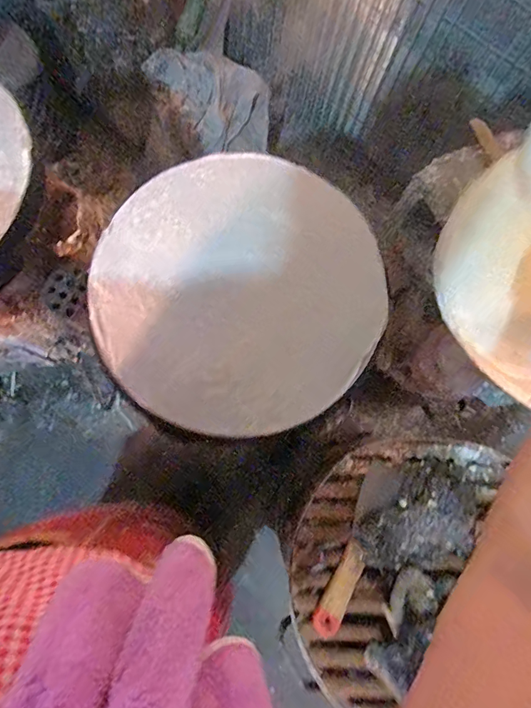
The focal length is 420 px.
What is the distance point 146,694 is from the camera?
6.55 inches

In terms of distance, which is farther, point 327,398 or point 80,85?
point 80,85

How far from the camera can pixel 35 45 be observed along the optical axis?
1.252 metres

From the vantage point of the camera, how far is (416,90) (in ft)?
3.987

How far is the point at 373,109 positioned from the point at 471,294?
41.04 inches

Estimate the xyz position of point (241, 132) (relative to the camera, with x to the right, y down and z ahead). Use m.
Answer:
(-0.081, -0.729, 1.371)

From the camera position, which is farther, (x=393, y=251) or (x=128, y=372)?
(x=393, y=251)

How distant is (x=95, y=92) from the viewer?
4.575ft

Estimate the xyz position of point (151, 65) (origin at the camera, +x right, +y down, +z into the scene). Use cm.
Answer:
(-37.1, -93.5, 133.3)

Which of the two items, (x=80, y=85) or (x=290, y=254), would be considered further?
(x=80, y=85)

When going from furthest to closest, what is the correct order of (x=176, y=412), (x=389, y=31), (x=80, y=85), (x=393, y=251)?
(x=80, y=85), (x=389, y=31), (x=393, y=251), (x=176, y=412)

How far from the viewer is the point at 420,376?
30.57 inches

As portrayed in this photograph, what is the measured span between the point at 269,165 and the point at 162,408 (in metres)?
0.343

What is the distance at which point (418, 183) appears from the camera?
68.6 cm

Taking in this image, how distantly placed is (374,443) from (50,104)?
1.487 metres

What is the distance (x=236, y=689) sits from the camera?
206 mm

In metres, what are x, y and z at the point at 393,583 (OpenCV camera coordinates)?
(0.164, 0.295, 0.559)

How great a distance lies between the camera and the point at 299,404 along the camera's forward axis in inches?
20.65

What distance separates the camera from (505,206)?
53.8cm

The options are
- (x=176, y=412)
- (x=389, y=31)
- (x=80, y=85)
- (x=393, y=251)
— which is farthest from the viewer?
(x=80, y=85)

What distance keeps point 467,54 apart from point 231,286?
103.5 cm

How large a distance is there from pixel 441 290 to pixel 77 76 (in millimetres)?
1388

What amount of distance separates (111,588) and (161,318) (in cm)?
33.6
